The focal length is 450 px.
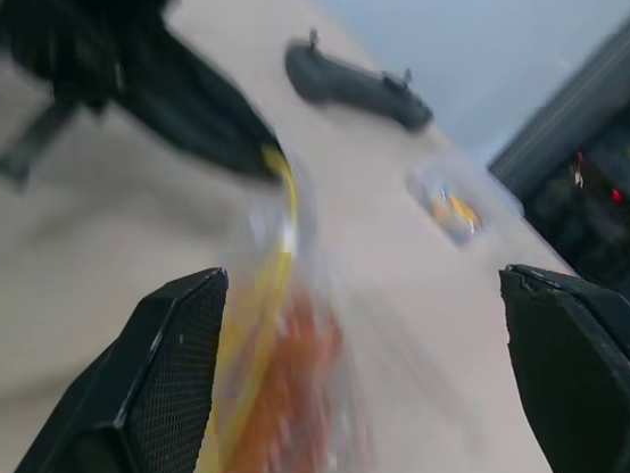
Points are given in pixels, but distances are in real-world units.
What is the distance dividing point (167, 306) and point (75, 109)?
15.8 centimetres

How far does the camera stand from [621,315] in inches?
2.66

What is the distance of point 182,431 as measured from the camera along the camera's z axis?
73 millimetres

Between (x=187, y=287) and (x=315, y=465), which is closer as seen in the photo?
(x=187, y=287)

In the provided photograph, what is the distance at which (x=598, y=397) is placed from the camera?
63 mm

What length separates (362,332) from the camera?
0.975ft

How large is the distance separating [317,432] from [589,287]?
18.2cm

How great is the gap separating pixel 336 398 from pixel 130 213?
15.4 cm

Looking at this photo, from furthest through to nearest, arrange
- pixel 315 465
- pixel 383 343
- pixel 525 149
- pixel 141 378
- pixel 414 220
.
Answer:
pixel 525 149
pixel 414 220
pixel 383 343
pixel 315 465
pixel 141 378

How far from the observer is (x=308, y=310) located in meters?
0.282

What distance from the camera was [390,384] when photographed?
0.912ft

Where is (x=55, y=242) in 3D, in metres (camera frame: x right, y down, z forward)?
(-0.126, 0.003, 0.218)

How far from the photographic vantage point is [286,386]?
0.772 ft

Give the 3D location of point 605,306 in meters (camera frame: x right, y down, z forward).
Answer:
(0.046, 0.011, 0.070)

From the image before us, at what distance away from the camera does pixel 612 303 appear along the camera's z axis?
7.0cm

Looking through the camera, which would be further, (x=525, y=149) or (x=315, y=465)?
(x=525, y=149)

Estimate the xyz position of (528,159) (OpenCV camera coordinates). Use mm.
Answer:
(375, -135, 778)

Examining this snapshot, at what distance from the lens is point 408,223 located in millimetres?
433

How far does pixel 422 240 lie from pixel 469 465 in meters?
0.210

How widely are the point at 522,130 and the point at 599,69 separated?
0.157 meters

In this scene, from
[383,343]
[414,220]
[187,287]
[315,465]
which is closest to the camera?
[187,287]

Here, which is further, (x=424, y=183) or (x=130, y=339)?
(x=424, y=183)
